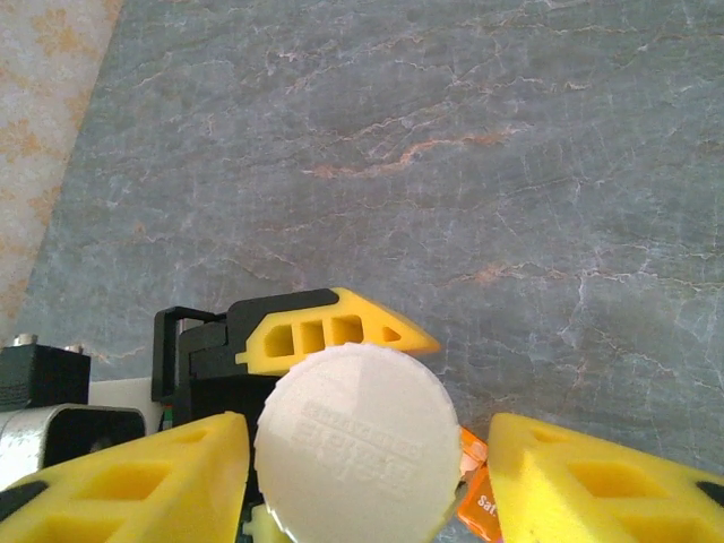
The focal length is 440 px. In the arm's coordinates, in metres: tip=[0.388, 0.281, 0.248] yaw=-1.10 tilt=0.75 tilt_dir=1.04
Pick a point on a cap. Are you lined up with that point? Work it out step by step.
Cap: pixel (360, 442)
Going straight down, the gripper lands at: (368, 434)
Offset right in the image ≈ 0.003 m
Offset up in the image ≈ 0.001 m
Image right, in the arm's axes = (cos(yaw), sin(yaw)) = (cos(-1.10), sin(-1.10)) = (0.454, -0.891)
Image up, in the arm's axes = (-sin(yaw), cos(yaw)) = (0.891, 0.454)
Move = offset right × image right + offset up × image up = 0.003 × (0.454, -0.891) + 0.001 × (0.891, 0.454) = (0.002, -0.002) m
Goal = tip + move = (0.388, 0.281) + (0.002, -0.002) = (0.390, 0.279) m
Distance to move = √(0.002² + (-0.002)²) = 0.003 m
Lined up (within 0.02 m)? 0.003 < 0.02, so yes
